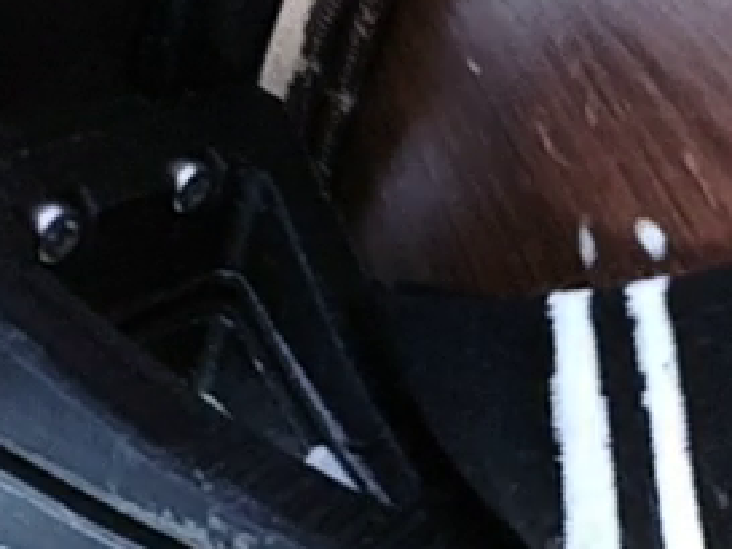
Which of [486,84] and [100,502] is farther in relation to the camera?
[486,84]

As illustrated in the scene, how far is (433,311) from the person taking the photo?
0.359ft

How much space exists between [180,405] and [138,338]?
32 mm

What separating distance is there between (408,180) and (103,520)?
6.8cm

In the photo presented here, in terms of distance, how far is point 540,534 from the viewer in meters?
0.09

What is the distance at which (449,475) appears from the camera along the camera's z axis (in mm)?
99

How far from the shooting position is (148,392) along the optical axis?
0.09m

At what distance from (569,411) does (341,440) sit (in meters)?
0.03

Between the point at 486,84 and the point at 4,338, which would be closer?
the point at 4,338

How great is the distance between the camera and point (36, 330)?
0.283ft

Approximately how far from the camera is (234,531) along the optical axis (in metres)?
0.09

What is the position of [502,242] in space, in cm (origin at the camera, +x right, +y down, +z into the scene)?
(1.7, -0.4, 11.3)

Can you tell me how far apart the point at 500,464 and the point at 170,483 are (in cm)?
3.5

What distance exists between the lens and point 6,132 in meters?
0.10

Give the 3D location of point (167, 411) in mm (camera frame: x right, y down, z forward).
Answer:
(-20, 13, 88)

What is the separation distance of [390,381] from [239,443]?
24 millimetres

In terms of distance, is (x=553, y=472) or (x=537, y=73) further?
(x=537, y=73)

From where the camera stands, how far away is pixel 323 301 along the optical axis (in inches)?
4.40

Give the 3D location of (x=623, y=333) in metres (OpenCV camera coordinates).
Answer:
(0.025, 0.006, 0.087)

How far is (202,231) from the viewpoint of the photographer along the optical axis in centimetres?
11.8

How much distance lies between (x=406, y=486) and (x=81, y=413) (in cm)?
3.6
